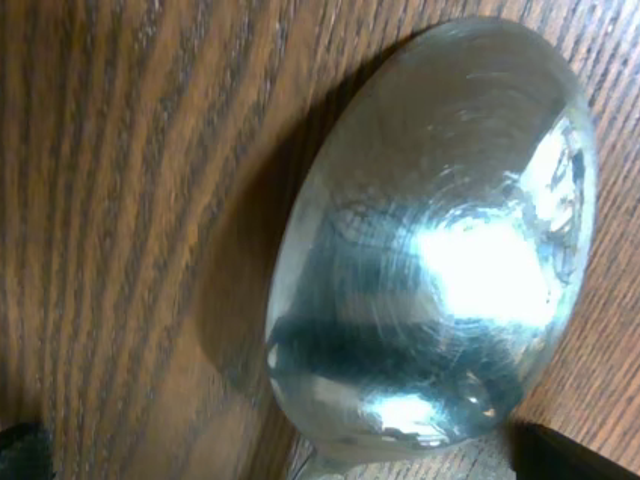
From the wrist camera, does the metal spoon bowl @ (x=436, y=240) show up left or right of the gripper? right
